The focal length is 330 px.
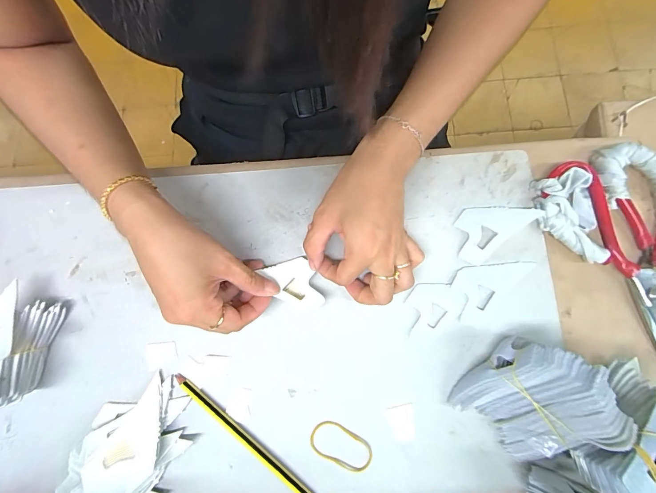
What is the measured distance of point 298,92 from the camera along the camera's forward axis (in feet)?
1.008

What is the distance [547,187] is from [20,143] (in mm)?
1680

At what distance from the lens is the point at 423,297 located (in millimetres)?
309

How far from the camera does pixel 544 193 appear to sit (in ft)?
1.024

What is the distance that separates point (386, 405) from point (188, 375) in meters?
0.181

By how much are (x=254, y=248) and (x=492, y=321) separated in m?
0.233

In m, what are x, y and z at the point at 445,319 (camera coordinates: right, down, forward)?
(0.106, 0.066, 0.304)

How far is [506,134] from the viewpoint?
116.4 cm

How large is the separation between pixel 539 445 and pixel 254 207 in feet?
1.039

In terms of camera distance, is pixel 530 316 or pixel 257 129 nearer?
pixel 530 316

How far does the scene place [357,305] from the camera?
0.318 meters

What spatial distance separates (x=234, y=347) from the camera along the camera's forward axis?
0.312 meters

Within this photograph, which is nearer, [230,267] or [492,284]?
[230,267]

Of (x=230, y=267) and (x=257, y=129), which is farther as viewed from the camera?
(x=257, y=129)

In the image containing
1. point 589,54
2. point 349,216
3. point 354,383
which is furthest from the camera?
point 589,54

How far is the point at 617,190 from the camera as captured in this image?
305 millimetres

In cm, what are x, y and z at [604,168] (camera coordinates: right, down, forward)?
(25.4, -7.2, 30.8)

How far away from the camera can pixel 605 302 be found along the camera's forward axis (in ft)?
0.990

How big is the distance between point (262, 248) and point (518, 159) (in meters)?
0.267

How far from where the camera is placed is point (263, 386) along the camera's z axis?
11.93 inches

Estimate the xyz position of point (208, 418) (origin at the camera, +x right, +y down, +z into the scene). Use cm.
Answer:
(-10.7, 15.3, 30.0)

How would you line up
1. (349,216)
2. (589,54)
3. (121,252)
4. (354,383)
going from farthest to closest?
(589,54) → (121,252) → (354,383) → (349,216)

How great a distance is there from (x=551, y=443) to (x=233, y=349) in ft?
0.885
